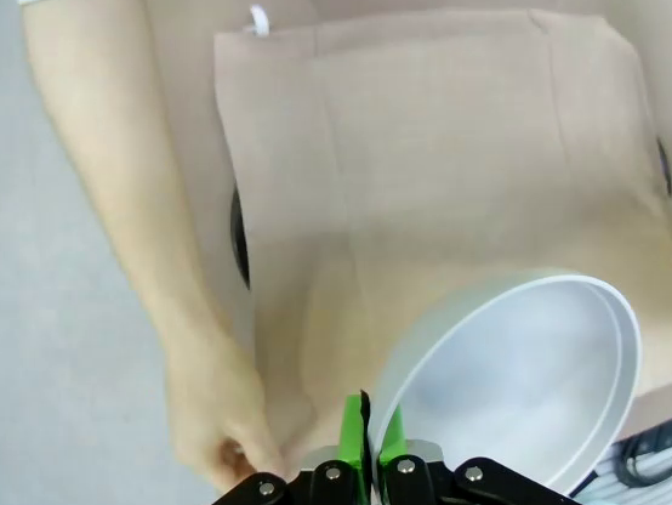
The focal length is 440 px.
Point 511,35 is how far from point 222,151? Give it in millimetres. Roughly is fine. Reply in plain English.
Roughly 291 mm in a straight line.
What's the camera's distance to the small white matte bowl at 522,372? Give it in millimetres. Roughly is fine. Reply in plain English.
Estimated at 155 mm.
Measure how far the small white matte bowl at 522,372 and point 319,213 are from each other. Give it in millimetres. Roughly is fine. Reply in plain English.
250 mm or so.
